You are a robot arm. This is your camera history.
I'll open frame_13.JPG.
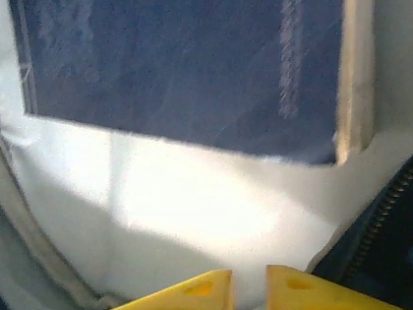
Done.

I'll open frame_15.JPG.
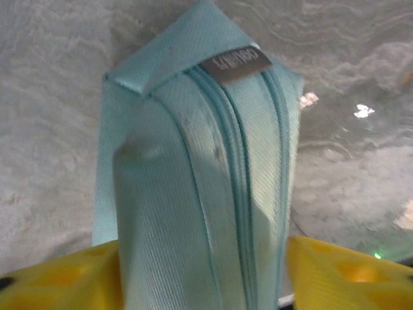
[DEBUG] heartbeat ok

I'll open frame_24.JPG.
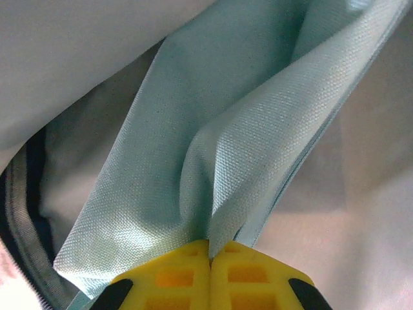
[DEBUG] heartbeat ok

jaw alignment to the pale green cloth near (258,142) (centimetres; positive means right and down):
[+1.6, -4.0]
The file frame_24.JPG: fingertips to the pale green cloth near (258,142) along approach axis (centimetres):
0.7
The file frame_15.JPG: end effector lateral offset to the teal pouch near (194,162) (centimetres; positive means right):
-0.4
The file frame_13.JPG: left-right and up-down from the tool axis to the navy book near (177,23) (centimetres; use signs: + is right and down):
[-1.8, -5.8]
